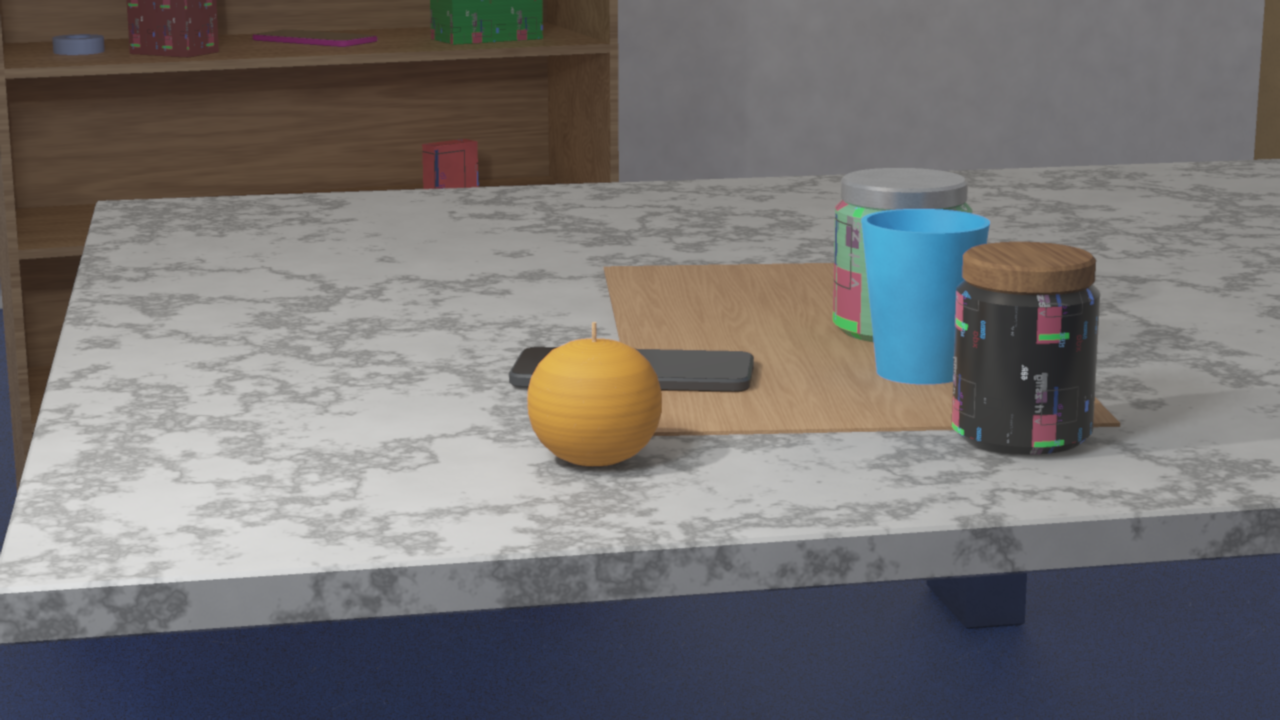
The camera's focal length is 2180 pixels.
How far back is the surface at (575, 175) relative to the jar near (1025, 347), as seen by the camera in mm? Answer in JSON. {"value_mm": 1916}
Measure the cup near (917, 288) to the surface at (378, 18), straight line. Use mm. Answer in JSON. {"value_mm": 1893}
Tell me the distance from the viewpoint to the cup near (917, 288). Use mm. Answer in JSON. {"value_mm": 1274}
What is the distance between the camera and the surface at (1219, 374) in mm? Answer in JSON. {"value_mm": 1325}
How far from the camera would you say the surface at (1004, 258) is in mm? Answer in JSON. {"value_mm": 1154}
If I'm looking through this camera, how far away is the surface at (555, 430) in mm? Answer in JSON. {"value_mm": 1123}
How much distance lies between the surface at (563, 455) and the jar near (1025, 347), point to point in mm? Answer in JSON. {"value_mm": 248}
